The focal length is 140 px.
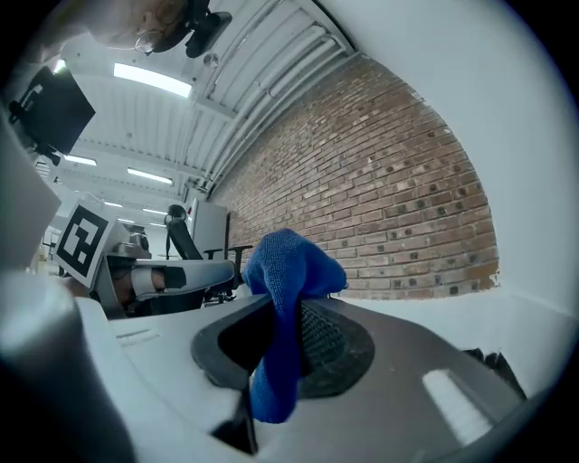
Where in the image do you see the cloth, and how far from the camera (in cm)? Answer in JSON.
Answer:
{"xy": [287, 272], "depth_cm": 9.7}

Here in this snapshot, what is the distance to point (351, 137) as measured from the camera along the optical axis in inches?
30.50

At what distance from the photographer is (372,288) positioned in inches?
23.36

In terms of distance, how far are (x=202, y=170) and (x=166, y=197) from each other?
1.872 metres

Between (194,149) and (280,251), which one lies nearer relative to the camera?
(280,251)

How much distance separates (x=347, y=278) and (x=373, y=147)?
2.556ft

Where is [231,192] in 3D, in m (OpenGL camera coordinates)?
(-0.964, 0.616, -2.220)

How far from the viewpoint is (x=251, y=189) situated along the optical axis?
1651 mm

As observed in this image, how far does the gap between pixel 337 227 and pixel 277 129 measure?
1444mm

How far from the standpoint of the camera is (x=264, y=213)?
1367 mm

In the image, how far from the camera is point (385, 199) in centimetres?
60.6

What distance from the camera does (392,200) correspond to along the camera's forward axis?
582 mm

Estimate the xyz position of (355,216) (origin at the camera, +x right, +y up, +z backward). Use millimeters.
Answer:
(380, 64, -721)

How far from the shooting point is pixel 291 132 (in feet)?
4.107

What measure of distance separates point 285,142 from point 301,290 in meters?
1.529

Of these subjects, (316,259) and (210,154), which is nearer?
(316,259)

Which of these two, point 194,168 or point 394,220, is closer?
point 394,220

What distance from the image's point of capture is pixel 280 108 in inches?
56.77
